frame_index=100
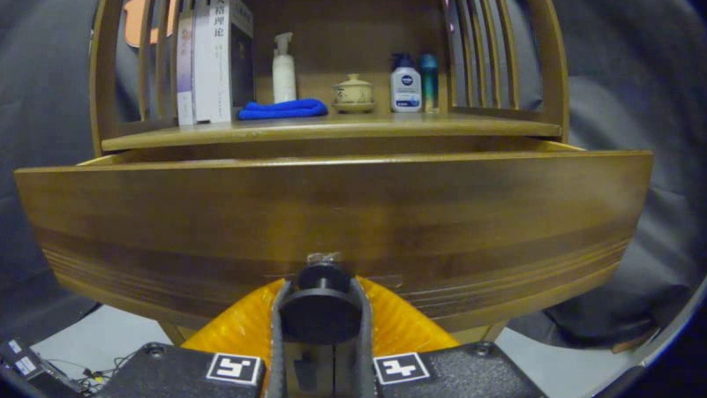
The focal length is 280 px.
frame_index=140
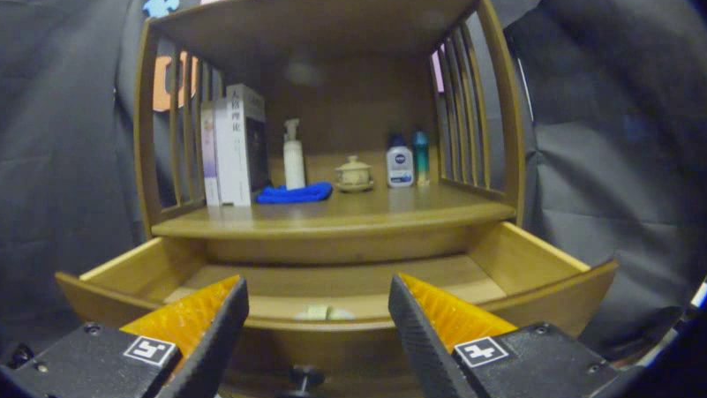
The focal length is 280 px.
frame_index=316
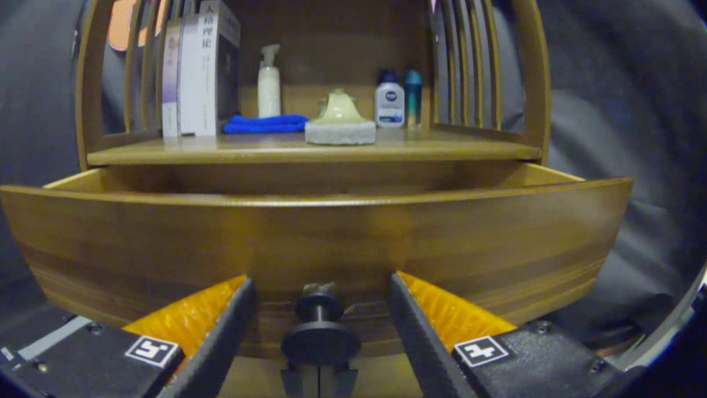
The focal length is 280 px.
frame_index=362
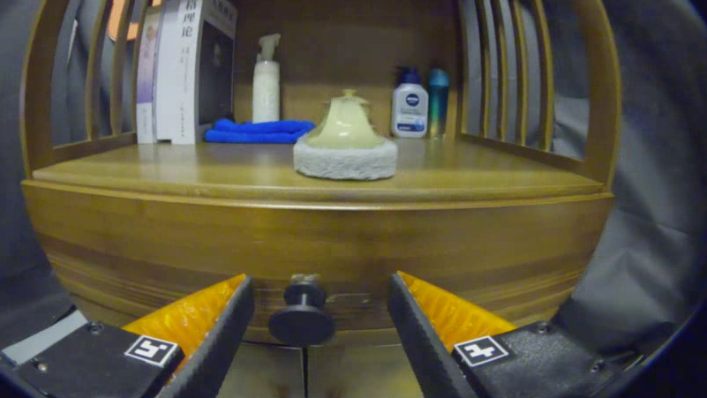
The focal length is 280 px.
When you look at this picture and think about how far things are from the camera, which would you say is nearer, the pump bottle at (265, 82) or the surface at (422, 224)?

the surface at (422, 224)

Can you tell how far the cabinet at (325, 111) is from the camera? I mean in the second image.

approx. 63.8cm

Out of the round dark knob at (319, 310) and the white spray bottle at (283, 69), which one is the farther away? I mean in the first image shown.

the white spray bottle

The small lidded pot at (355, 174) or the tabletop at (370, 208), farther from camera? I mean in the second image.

the small lidded pot

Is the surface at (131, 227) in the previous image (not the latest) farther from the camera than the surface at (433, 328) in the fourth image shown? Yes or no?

yes

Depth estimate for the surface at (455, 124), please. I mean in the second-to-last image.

approx. 50.9cm

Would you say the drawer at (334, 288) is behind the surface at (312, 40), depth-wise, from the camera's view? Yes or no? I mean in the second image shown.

no

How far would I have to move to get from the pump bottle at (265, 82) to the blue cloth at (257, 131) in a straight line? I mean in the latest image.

approx. 13.3cm

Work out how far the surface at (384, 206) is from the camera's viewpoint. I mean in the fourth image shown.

approx. 15.9cm

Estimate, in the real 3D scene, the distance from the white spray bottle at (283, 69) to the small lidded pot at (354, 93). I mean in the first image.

approx. 16.2cm

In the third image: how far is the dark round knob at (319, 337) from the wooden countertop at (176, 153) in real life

approx. 23.9cm

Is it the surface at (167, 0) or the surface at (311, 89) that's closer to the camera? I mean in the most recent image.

the surface at (167, 0)

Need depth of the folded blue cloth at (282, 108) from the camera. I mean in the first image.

approx. 47.1cm

